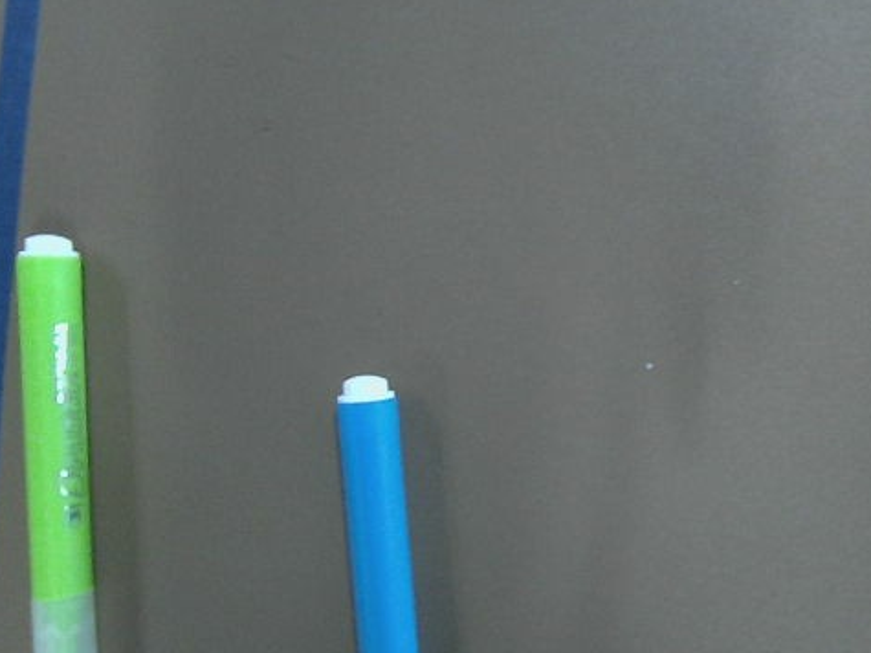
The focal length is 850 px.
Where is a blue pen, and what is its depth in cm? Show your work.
Pixel: (369, 409)
Edges: (351, 561), (409, 556)
Span in the image = √((409 − 351)² + (561 − 556)²) = 58 px
Physical span ≈ 1.6 cm
Depth = focal length × physical span ÷ span in the image = 850 × 1.6 ÷ 58 = 23.4 cm
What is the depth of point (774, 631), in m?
0.234
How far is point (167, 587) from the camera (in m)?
0.240
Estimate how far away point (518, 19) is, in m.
0.240
